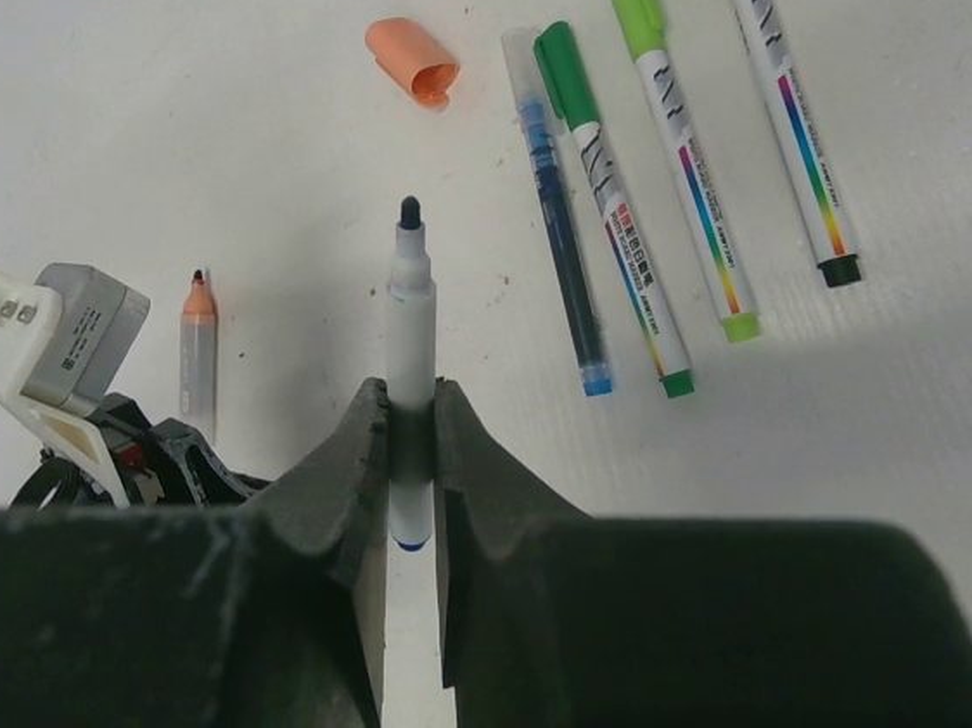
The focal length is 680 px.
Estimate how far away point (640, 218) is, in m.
0.233
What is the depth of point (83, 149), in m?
0.503
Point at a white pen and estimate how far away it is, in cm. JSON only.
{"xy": [412, 291], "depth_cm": 11.4}
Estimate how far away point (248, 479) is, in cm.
26.4
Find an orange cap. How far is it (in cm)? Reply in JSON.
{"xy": [412, 57], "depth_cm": 27.3}
